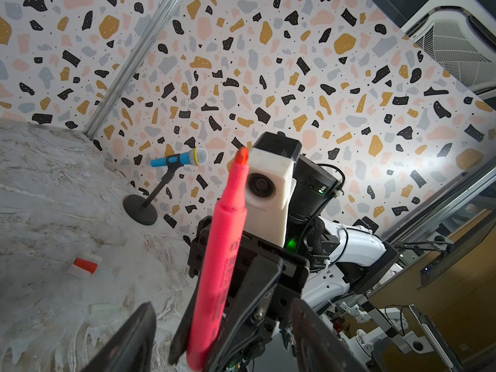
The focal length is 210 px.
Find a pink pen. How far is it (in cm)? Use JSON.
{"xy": [229, 216], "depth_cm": 9.0}
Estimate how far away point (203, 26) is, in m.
0.68
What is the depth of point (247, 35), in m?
0.67
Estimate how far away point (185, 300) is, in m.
0.54
